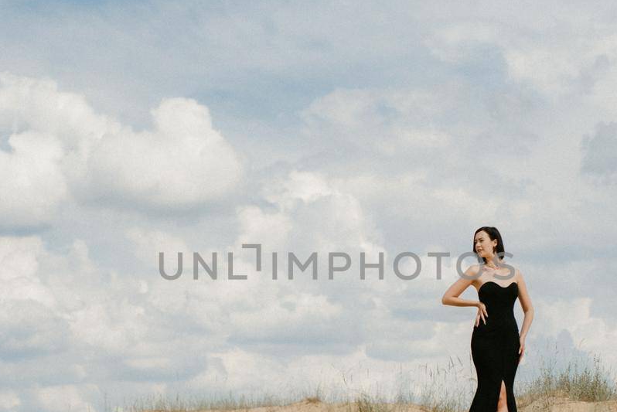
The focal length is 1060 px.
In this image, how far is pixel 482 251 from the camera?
11642 millimetres

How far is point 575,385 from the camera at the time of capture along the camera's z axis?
1693 centimetres

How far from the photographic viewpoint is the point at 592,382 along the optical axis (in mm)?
16846

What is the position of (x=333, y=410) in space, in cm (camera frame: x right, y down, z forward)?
(45, 369, 1904)

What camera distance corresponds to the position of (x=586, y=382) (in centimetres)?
1688

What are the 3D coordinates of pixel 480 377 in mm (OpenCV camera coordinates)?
(1898, 1897, 11608)

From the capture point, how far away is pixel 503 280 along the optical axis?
11.6m

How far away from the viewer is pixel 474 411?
37.7 ft

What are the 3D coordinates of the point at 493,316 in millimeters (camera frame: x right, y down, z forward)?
(2029, 1215, 11555)

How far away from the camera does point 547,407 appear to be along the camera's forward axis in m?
16.3

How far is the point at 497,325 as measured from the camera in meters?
11.5

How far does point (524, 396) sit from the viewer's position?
17.1 metres
